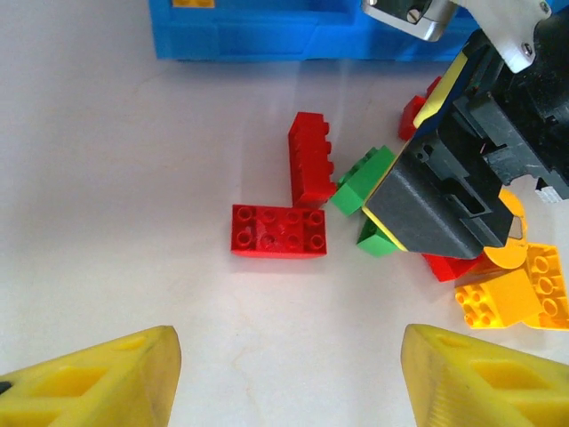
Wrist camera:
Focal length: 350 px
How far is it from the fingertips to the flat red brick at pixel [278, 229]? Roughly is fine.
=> 13 centimeters
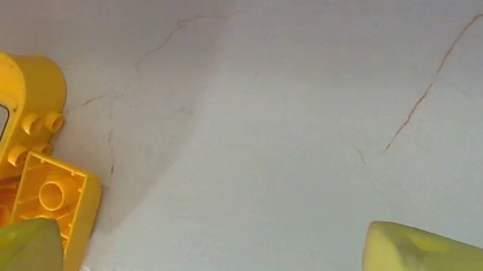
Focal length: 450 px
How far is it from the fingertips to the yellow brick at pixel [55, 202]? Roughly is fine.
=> 13 centimeters
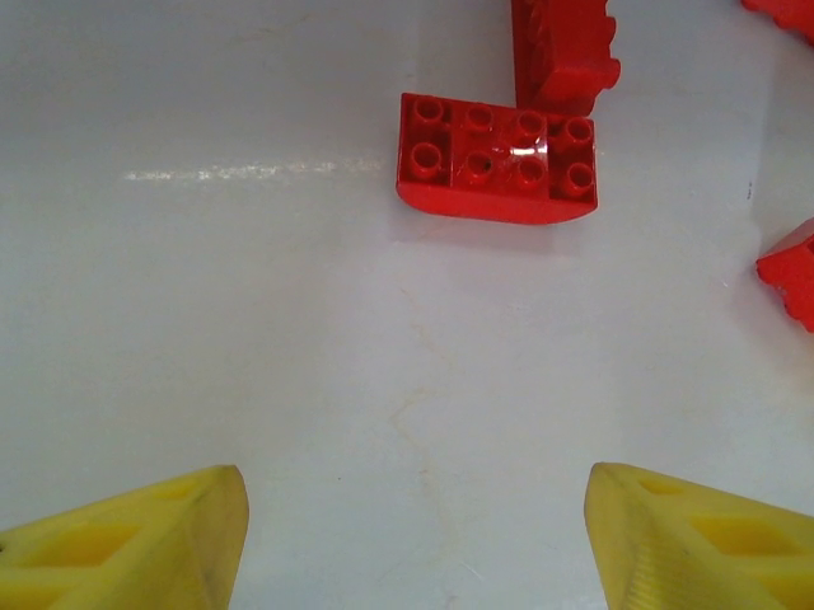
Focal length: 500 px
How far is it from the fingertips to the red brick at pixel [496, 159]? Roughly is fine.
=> 10 centimeters
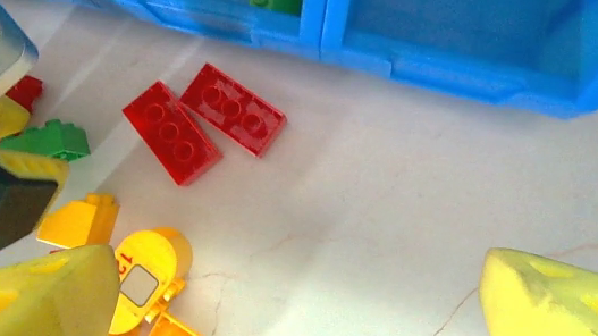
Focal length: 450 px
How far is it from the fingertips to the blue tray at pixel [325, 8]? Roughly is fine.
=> 17 centimeters
